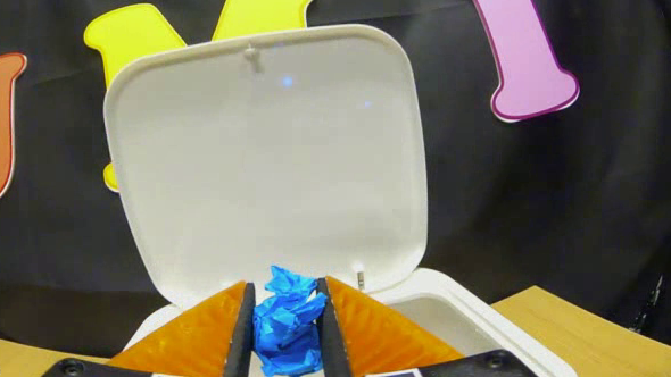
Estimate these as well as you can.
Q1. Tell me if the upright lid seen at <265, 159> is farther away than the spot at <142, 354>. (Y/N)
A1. Y

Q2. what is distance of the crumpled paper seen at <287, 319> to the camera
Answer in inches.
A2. Depth: 4.8 inches.

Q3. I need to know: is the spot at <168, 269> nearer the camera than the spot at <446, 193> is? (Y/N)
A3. Y

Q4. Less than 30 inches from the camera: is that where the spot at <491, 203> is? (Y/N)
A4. Y

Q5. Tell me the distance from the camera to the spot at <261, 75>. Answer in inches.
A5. Close to 7.2 inches.

